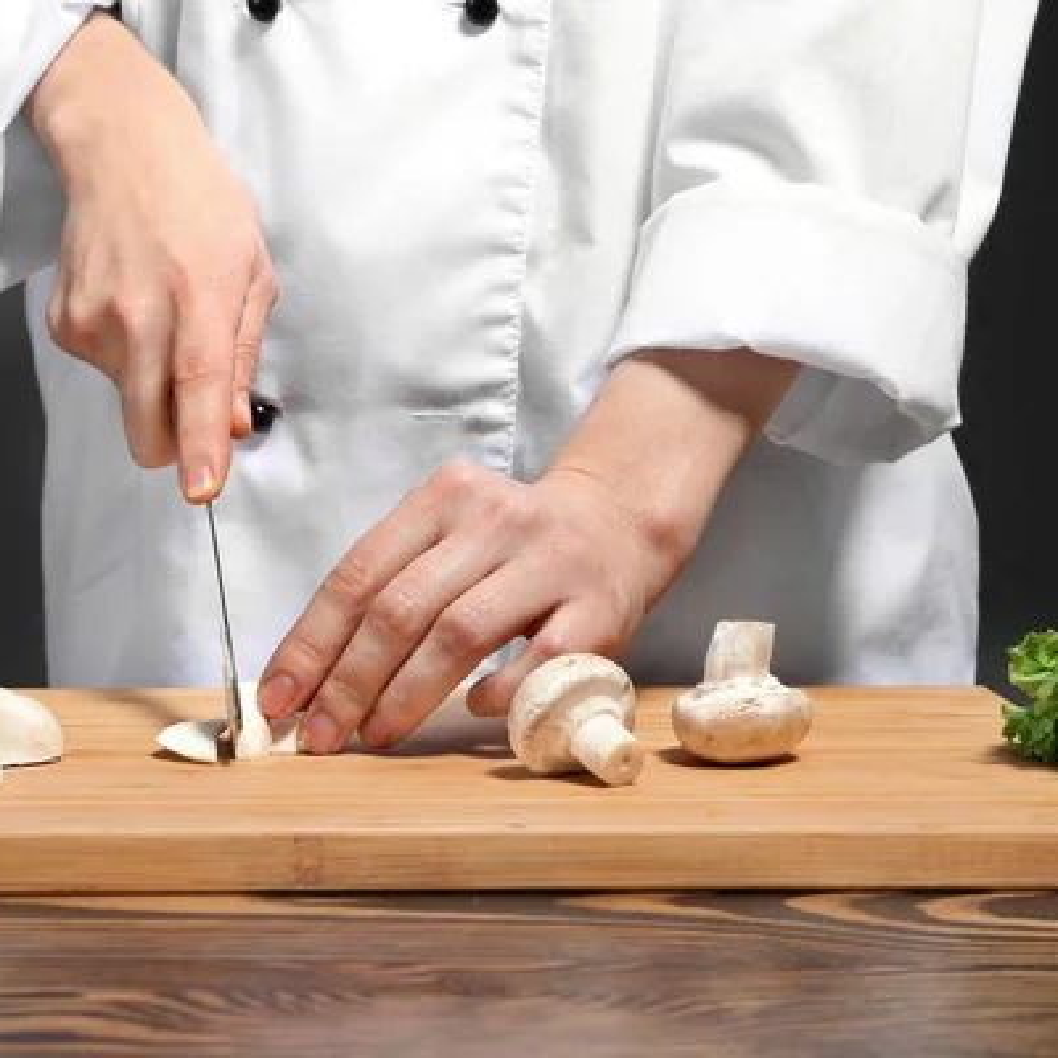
[request] what depth is the white mushroom at pixel (741, 702) at
A: 0.74 m B: 1.32 m
[reply] B
[request] Estimate how far from the lens the point at (871, 366) is.
A: 1.43 m B: 2.89 m
[reply] A
[request] Camera-to-kitchen knife at pixel (226, 638) range?
A: 1.38 m B: 0.68 m
[reply] A
[request] Roughly how far is the white mushroom at pixel (741, 702) from the kitchen knife at pixel (226, 638) in the actual scene?
A: 0.32 m B: 0.56 m C: 0.18 m D: 0.97 m
[reply] C
